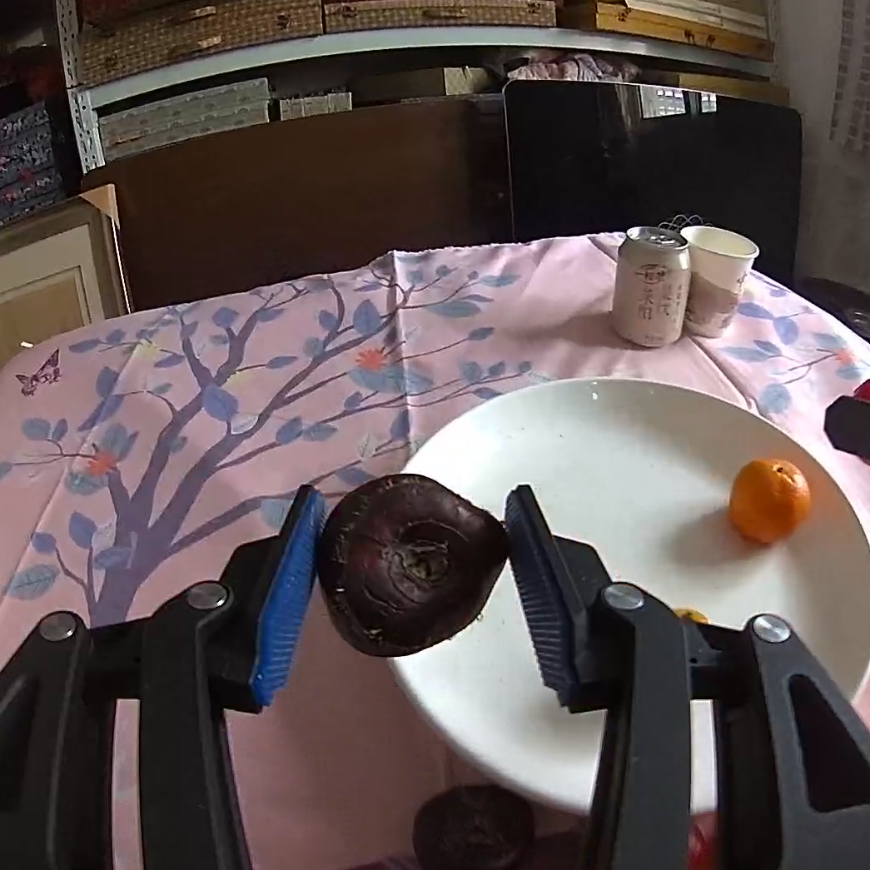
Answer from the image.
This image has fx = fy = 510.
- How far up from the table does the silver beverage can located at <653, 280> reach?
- The silver beverage can located at <653, 280> stands 8.4 cm high.
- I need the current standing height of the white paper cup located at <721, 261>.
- The white paper cup located at <721, 261> stands 8.2 cm high.
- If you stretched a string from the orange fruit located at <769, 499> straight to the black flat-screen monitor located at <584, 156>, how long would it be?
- The straight-line distance between the orange fruit located at <769, 499> and the black flat-screen monitor located at <584, 156> is 100.7 cm.
